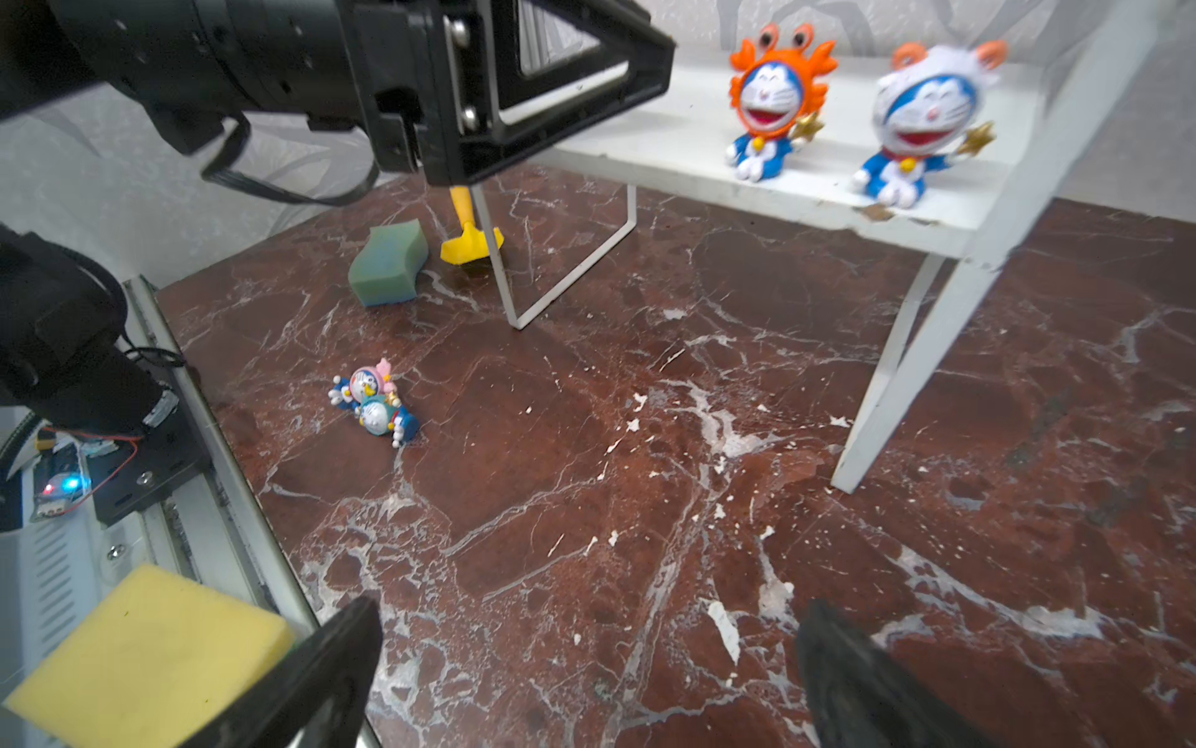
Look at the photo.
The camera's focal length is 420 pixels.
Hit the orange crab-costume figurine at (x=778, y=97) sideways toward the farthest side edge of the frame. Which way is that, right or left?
left

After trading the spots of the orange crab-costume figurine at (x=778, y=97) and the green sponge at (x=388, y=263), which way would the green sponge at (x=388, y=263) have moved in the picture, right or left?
right

